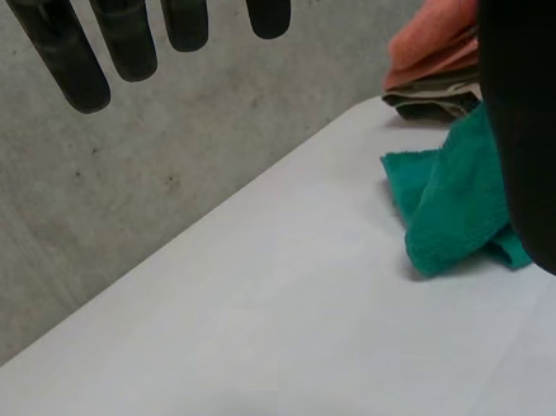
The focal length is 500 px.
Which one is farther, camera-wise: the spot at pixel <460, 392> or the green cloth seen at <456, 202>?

The green cloth seen at <456, 202>

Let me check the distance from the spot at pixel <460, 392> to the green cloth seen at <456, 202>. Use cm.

13.6 centimeters

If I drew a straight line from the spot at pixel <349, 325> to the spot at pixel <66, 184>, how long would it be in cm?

45.3 centimeters

